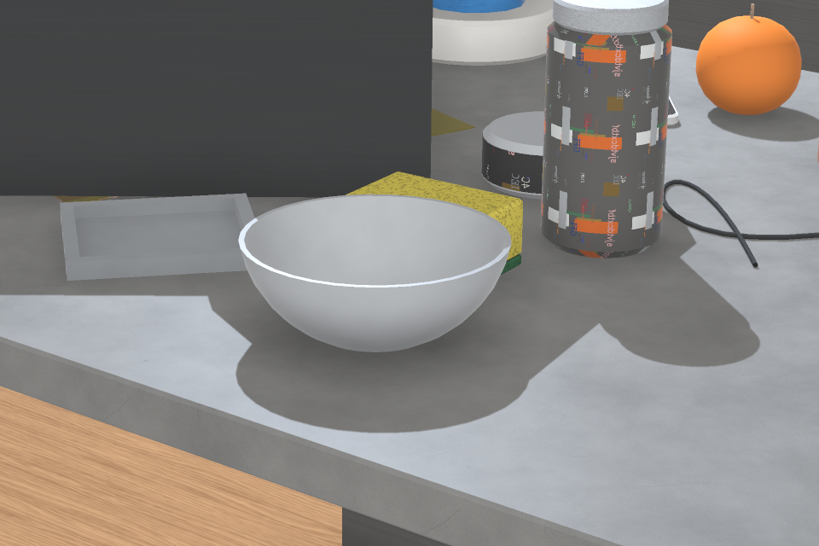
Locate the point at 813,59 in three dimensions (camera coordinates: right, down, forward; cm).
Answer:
(34.7, -18.4, 184.4)

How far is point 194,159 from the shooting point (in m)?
1.337

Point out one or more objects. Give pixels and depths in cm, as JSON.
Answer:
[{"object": "bowl", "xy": [374, 257], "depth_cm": 119.0}, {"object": "jar", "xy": [606, 125], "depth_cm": 121.7}]

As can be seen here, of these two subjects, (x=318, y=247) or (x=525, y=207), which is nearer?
(x=318, y=247)

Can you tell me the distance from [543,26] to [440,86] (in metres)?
0.116

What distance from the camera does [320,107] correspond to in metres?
1.326

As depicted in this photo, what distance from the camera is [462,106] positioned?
1.541 m

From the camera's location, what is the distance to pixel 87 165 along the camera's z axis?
4.388ft

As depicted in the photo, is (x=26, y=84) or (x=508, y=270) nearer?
(x=508, y=270)

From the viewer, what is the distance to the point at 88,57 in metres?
1.313

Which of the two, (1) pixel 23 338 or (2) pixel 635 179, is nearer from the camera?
(1) pixel 23 338

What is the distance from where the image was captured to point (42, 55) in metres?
1.312

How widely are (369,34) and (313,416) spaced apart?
34.5 centimetres

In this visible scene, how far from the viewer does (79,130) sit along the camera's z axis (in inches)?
52.34

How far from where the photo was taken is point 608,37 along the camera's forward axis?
1202 mm

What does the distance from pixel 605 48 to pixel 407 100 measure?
0.167m

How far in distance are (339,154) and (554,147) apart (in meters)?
0.161

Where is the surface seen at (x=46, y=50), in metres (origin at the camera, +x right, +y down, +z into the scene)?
(-0.222, -0.136, 1.311)
